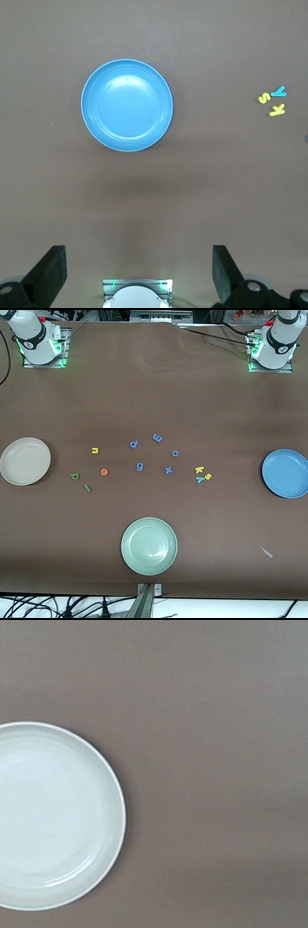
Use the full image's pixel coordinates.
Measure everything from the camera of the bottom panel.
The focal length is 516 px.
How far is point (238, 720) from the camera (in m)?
0.530
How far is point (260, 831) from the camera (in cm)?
55.1
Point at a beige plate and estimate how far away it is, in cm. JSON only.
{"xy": [29, 815], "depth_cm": 54.5}
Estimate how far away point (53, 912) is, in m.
0.569
